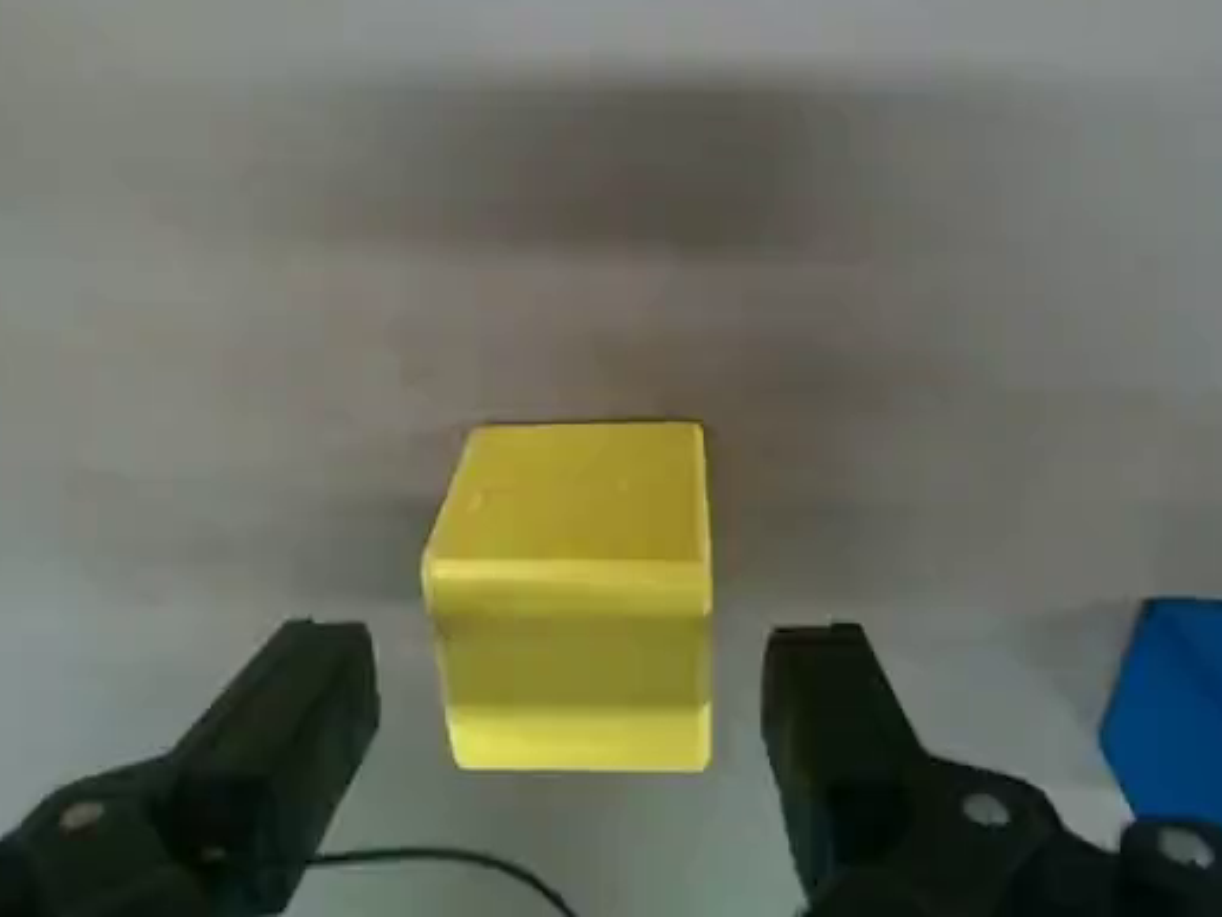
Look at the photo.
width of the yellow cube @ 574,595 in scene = 48 millimetres
